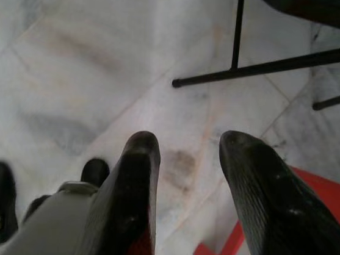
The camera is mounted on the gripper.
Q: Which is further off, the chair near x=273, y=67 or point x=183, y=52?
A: I think point x=183, y=52.
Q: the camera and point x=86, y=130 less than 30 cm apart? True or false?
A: False
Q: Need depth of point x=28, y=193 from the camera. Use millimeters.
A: Roughly 610 mm from the viewpoint.
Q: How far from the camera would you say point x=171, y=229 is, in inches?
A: Looks like 26.5 in.
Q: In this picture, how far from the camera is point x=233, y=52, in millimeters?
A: The camera is 522 mm from point x=233, y=52.
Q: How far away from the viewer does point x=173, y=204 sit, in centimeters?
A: Approximately 67.4 cm.
